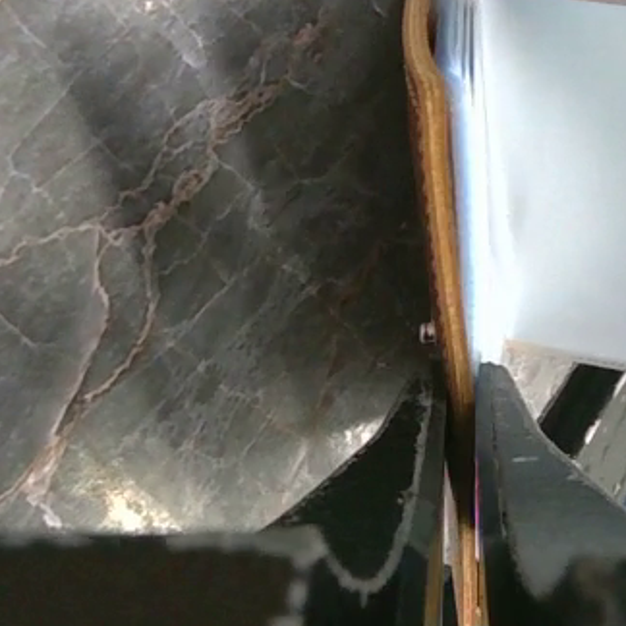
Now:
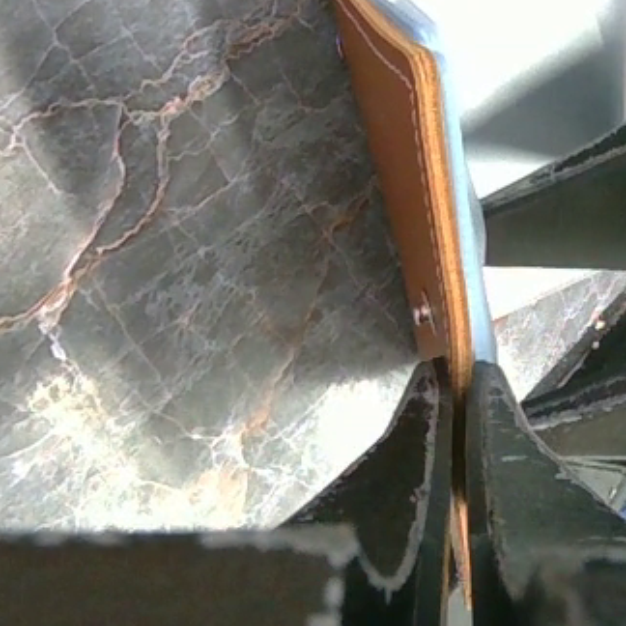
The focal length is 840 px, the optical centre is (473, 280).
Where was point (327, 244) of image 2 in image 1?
[334, 322]
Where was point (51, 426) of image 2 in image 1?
hidden
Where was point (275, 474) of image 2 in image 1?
hidden
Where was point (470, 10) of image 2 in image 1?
hidden
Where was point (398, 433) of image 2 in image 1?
on the gripper
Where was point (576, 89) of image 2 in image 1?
hidden
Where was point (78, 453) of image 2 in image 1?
hidden
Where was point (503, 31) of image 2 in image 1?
hidden
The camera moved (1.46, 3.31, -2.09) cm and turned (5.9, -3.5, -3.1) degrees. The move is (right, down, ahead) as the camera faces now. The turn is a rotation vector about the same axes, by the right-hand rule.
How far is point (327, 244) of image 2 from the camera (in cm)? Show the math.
In image 1: (334, 322)
Lens distortion: small
Corrected for the turn = (334, 322) rotated by (-5.9, 3.5, 3.1) degrees = (381, 402)
Parallax in y = 402 - 244 = 158 px
Pixels from centre = 402 - 280 = 122 px
Depth = (focal length · move down - pixels from centre · move ahead) / parallax = (840 · 3.31 - 122 · (-2.09)) / 158 = (2780.4 - (-254.98)) / 158 = 3035.38 / 158 = 19.2 cm
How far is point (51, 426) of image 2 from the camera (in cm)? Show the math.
In image 1: hidden, so can't triangulate
Estimated depth ≈ 14.6 cm
